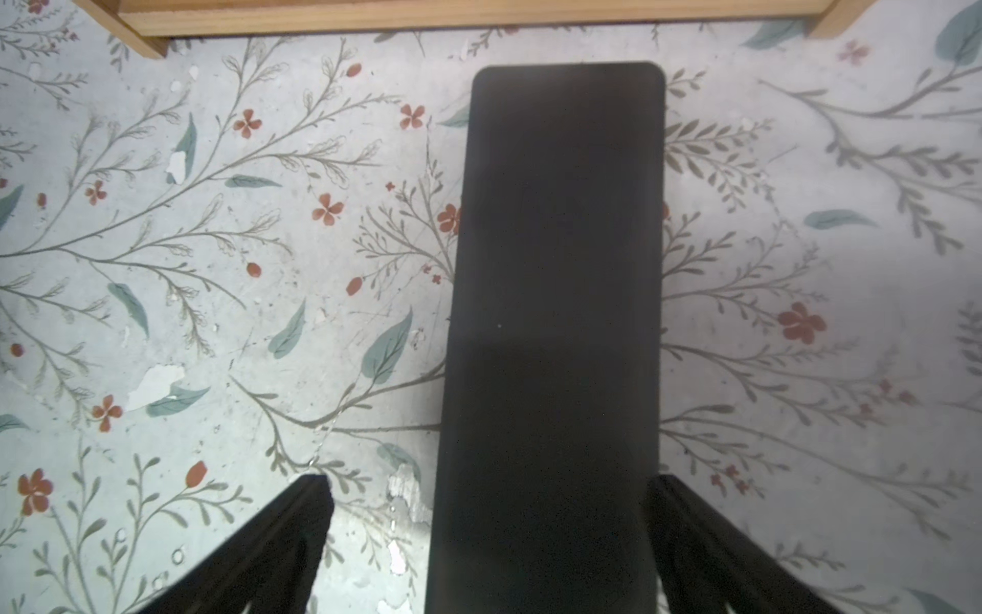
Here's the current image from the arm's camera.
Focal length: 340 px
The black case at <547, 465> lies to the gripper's right.
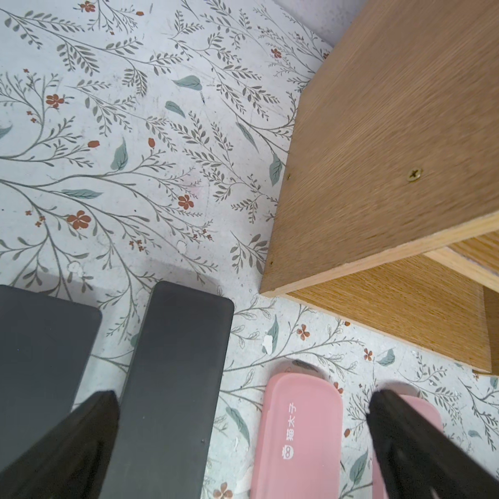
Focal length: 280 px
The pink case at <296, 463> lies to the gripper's right.
